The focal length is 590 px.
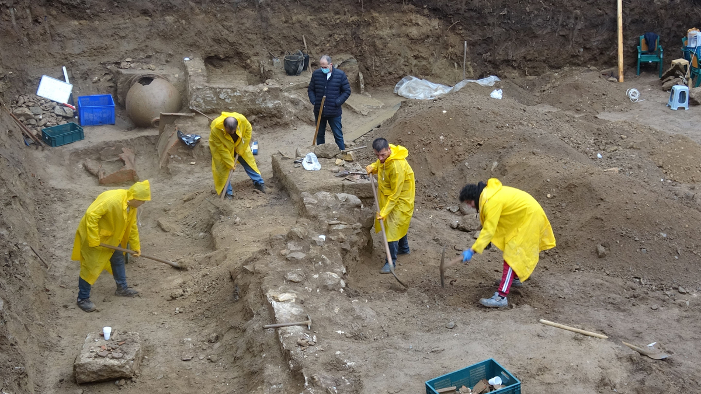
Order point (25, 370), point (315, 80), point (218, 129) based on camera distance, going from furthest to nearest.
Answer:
point (315, 80) → point (218, 129) → point (25, 370)

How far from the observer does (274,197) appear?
862cm

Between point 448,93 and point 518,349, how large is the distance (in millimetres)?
7539

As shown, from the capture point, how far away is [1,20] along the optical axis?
11836 mm

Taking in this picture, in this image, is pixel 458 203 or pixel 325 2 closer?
pixel 458 203

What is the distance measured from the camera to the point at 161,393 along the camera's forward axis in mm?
5109

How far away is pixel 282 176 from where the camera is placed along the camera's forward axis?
873 cm

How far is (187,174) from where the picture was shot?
10.0m

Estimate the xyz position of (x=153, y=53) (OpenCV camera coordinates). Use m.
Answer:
(-4.33, -3.17, 12.97)

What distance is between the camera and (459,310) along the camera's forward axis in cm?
586

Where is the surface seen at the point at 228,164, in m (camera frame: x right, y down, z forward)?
(-1.74, -0.46, 8.34)

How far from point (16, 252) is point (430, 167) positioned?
6.03 meters

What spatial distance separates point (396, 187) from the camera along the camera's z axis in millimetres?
6645

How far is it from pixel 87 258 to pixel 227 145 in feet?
8.76

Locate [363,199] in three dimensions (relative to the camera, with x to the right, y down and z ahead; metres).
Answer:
(0.18, 0.04, 8.08)

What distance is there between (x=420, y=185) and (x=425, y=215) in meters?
0.79

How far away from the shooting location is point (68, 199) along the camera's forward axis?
9031 mm

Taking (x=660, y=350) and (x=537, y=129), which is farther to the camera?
(x=537, y=129)

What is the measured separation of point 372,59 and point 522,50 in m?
3.84

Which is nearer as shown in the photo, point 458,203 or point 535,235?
point 535,235

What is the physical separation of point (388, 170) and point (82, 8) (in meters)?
9.32

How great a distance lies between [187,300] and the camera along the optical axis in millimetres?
6531

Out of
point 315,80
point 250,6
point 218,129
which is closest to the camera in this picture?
point 218,129
